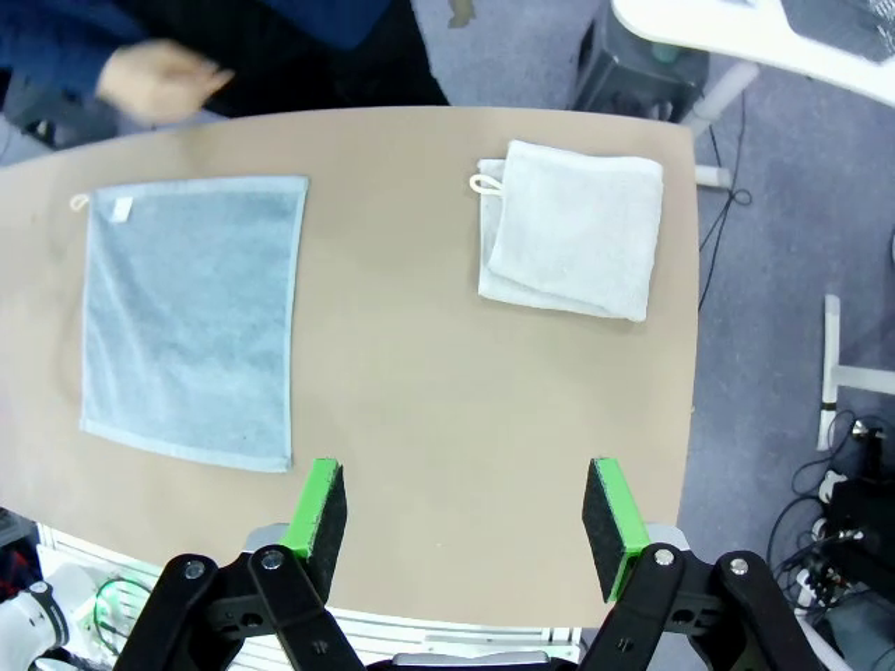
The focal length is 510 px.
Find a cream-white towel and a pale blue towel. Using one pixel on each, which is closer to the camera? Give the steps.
Cream-white towel: at (574, 231), depth ≈ 49.7 cm
Pale blue towel: at (196, 315), depth ≈ 56.3 cm
Depths: 49.7 < 56.3
Closer to the camera: cream-white towel
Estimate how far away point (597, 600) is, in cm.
53.0
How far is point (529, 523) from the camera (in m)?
0.535
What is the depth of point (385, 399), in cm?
54.6
